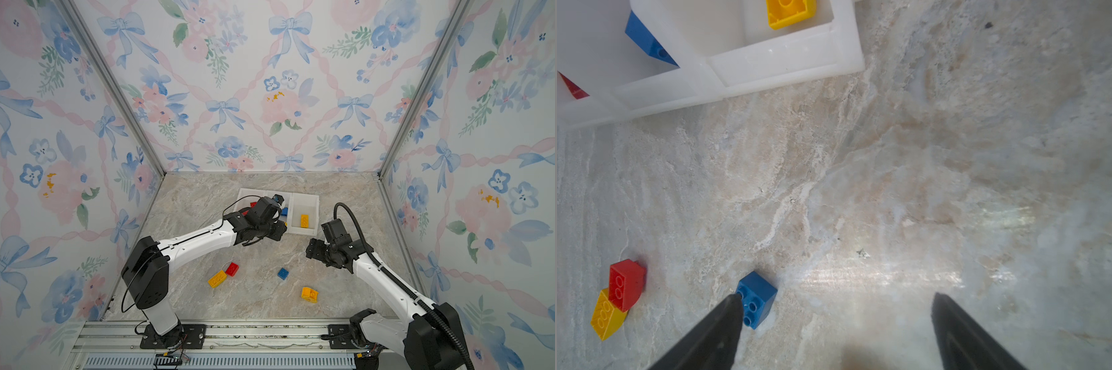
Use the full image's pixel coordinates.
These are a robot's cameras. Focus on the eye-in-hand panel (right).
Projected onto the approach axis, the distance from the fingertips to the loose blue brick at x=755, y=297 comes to 7.3 centimeters.
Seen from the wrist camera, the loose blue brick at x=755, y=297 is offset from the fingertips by 7.1 centimeters left.
